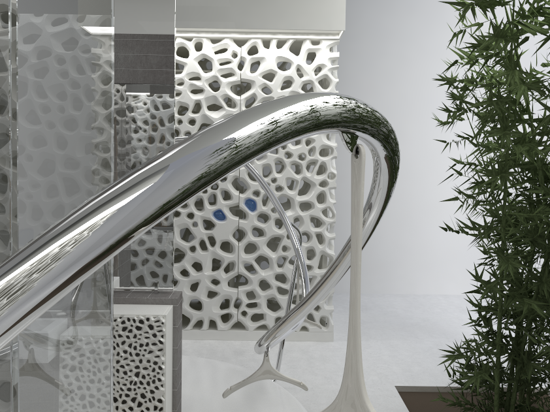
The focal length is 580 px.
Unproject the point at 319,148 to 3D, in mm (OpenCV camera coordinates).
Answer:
(452, -591, 5934)

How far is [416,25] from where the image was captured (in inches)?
318

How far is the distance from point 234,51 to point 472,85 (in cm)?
278

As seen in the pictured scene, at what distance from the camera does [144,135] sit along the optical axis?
3662 mm

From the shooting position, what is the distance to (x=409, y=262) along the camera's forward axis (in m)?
8.32

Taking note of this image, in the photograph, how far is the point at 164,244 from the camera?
12.2ft

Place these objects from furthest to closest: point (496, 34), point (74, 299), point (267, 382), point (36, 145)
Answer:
point (267, 382), point (496, 34), point (74, 299), point (36, 145)

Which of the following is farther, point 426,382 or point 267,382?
point 426,382

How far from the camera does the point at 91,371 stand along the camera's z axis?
6.05 feet

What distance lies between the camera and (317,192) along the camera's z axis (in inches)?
234

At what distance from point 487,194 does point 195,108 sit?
4.31 meters

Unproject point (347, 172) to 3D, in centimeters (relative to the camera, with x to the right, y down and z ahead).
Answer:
(103, -48, 821)

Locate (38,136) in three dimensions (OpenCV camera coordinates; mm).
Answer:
(-565, -166, 1378)

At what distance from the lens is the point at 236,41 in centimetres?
600

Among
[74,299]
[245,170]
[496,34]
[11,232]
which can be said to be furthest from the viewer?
[245,170]

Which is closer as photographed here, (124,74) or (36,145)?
(36,145)

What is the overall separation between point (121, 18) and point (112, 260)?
2.09 meters

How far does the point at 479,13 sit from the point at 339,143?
2674 millimetres

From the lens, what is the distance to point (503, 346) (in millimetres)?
3261

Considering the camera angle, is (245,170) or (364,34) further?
(364,34)

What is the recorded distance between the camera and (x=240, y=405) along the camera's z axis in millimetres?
4099

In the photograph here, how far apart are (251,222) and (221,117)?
44.3 inches

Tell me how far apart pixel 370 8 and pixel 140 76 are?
5295 millimetres
